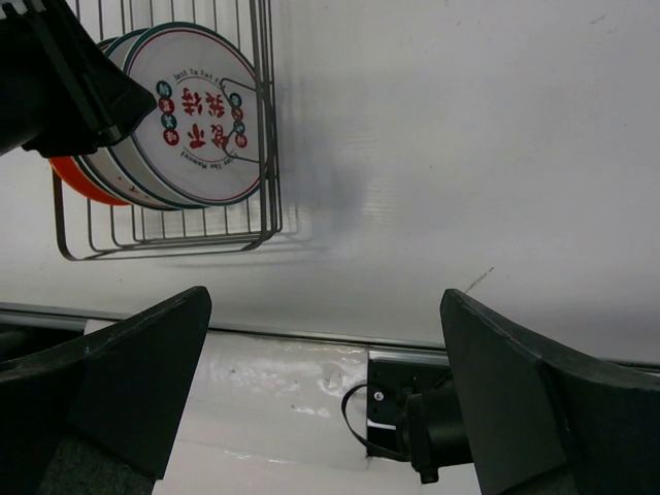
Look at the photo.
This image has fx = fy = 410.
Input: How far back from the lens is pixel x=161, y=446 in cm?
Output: 11.1
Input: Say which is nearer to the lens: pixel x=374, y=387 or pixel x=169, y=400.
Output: pixel x=169, y=400
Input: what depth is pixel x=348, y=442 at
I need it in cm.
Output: 46.7
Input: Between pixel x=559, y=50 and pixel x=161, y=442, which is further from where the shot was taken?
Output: pixel x=559, y=50
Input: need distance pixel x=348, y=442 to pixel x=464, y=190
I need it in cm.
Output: 31.5
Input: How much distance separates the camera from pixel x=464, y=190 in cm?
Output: 42.5
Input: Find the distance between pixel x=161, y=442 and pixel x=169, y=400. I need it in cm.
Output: 1.1
